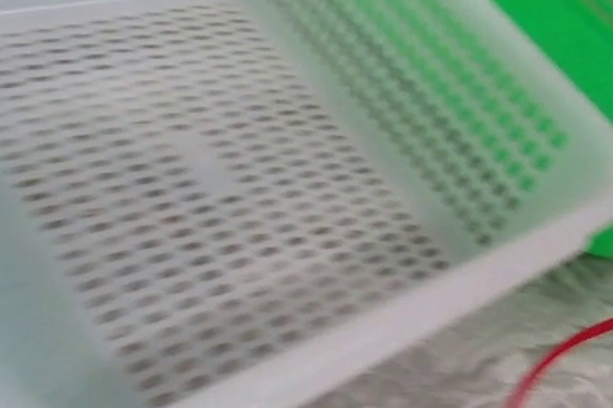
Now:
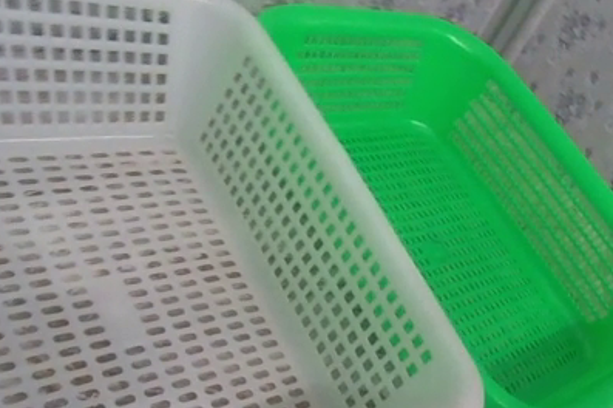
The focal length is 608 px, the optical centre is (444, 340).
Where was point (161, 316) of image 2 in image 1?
[250, 163]
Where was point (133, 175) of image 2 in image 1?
[192, 29]
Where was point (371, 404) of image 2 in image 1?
[496, 220]
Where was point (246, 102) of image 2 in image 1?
out of view
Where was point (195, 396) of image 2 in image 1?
[302, 239]
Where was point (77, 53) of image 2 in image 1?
out of view
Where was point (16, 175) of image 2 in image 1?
[73, 41]
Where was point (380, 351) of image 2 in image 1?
[500, 153]
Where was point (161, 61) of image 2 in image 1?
out of view
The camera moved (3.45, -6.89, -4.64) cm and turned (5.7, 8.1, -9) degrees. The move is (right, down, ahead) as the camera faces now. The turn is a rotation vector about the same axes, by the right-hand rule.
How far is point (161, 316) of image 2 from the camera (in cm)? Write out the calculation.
Same point in image 1: (250, 163)
Lens distortion: small
Without the rotation = (250, 163) rotated by (-5.7, -8.1, 9) degrees = (184, 184)
Shift in y = 184 - 316 = -132 px
Pixels from centre = 184 - 340 = -156 px
Depth = (focal length × move down - pixels from centre × move ahead) / shift = (608 × (-6.89) - (-156) × (-4.64)) / (-132) = (-4189.12 - 723.84) / (-132) = -4912.96 / (-132) = 37.2 cm
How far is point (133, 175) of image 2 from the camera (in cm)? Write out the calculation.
Same point in image 1: (192, 29)
Lens distortion: small
Without the rotation = (192, 29) rotated by (-5.7, -8.1, 9) degrees = (150, 43)
Shift in y = 43 - 175 = -132 px
Pixels from centre = 43 - 340 = -297 px
Depth = (focal length × move down - pixels from centre × move ahead) / shift = (608 × (-6.89) - (-297) × (-4.64)) / (-132) = (-4189.12 - 1378.08) / (-132) = -5567.2 / (-132) = 42.2 cm
